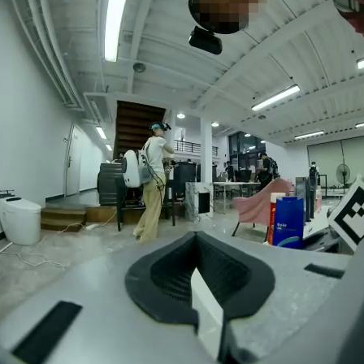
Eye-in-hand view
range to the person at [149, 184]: 1.54 m
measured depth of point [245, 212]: 1.57 m
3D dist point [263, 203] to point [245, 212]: 0.32 m
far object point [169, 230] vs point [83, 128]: point [83, 128]
